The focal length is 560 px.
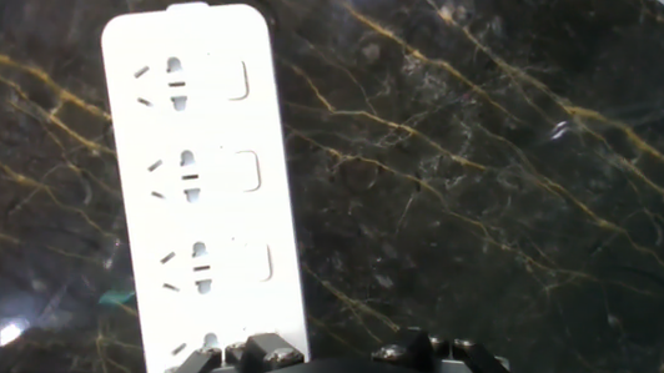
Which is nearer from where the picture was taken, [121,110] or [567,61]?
[121,110]

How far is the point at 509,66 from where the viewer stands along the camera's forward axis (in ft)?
0.955

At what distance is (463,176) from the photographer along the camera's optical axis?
0.293m

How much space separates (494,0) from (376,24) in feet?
0.207

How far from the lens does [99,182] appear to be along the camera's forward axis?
0.928 feet

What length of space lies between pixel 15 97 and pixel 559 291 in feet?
0.960

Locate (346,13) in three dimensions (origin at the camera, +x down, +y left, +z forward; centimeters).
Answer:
(-8.8, -0.7, 28.6)

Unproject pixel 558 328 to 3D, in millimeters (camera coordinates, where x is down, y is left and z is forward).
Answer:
(76, -121, 300)

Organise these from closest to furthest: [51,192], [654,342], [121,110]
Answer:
[121,110] → [51,192] → [654,342]

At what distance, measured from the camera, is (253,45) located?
24.5 cm

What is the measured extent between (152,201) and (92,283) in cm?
8.2

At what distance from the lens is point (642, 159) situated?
0.297 metres

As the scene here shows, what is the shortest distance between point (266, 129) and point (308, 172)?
0.063m

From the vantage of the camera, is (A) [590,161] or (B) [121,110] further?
(A) [590,161]

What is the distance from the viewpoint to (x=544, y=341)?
0.299 meters

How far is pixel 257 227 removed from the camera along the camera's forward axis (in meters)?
0.229

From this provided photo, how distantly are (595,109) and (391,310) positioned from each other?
15.1 cm

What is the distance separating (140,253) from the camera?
229 millimetres

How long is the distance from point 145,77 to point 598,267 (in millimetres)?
246

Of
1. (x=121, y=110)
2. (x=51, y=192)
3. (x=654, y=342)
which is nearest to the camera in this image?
(x=121, y=110)

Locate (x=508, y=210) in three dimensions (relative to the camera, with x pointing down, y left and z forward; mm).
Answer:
(12, -93, 295)

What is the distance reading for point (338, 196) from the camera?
0.951 ft

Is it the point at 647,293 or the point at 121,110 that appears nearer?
the point at 121,110
